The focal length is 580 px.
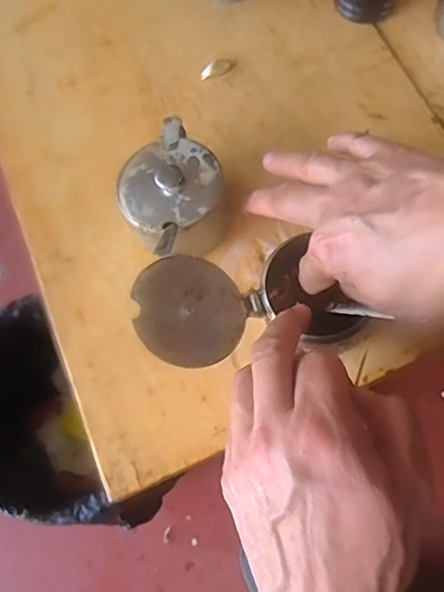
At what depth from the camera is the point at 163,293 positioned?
342mm

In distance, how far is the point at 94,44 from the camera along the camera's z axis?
1.640 feet

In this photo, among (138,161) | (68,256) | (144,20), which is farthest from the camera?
(144,20)

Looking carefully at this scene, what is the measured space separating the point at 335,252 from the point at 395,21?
288mm

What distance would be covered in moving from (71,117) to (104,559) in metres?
0.588

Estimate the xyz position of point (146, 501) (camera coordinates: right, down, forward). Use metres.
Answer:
(-0.079, 0.217, 0.621)

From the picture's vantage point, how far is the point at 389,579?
24.7 centimetres

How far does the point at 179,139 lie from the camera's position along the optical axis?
1.290 ft

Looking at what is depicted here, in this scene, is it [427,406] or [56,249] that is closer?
[56,249]

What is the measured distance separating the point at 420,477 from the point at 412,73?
33.8cm

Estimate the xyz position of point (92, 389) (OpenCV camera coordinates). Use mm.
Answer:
(-89, 64, 404)

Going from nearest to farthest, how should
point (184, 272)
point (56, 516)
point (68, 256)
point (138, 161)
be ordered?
point (184, 272) → point (138, 161) → point (68, 256) → point (56, 516)

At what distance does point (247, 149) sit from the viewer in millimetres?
452

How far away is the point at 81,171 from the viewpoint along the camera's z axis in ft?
1.504

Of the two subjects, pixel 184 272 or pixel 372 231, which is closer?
pixel 372 231

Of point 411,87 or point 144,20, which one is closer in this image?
point 411,87

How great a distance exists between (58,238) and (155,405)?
0.150 meters

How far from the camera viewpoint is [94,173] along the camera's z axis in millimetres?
456

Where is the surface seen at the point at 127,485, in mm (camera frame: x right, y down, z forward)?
(-61, 123, 381)

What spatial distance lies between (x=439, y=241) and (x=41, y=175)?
321mm

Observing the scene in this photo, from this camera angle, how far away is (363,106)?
0.453 meters

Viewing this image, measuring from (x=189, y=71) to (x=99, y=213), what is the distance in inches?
5.76

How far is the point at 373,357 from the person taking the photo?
388 millimetres
